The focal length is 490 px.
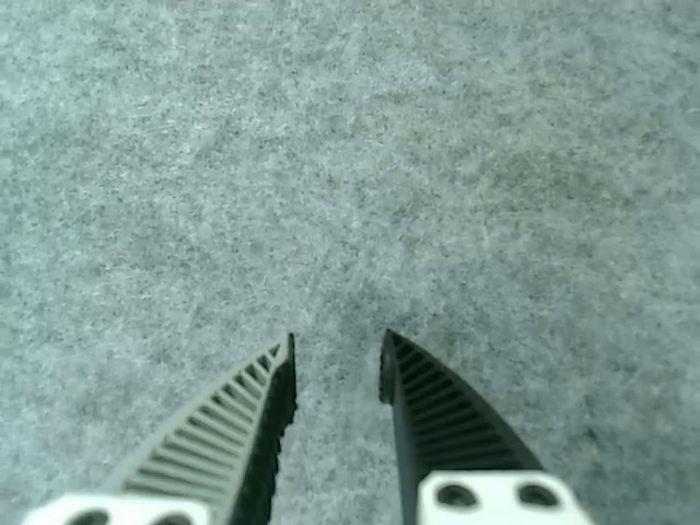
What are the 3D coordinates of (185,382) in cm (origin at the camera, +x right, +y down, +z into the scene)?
(-5.3, 4.0, 16.3)

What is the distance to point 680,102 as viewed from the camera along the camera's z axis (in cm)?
17.8

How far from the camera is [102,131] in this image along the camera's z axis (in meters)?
0.177

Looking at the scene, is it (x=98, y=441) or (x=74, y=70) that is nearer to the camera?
(x=98, y=441)

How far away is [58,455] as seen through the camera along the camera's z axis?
6.27 inches

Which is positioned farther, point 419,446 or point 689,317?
point 689,317

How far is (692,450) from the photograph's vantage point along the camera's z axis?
0.518 ft

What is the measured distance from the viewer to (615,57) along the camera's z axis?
18.1 cm

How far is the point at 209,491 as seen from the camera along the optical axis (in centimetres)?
7.9

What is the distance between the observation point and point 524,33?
0.183m

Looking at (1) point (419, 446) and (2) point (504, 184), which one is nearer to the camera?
(1) point (419, 446)

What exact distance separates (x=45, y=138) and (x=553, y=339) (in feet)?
0.621

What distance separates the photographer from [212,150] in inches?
6.90

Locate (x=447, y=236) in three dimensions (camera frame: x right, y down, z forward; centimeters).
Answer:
(3.4, -0.9, 16.9)

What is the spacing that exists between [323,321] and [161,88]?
10.3 cm

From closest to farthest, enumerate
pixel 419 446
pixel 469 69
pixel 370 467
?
pixel 419 446 < pixel 370 467 < pixel 469 69

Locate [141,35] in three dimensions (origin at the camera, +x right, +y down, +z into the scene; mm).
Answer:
(-76, -83, 183)

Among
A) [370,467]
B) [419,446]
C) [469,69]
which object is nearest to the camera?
[419,446]

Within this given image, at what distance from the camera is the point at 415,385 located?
0.108 m

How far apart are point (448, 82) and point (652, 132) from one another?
0.074 m

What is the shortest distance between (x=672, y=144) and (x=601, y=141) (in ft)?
0.083

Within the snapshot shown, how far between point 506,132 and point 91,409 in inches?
6.66

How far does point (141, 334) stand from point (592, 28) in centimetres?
19.4
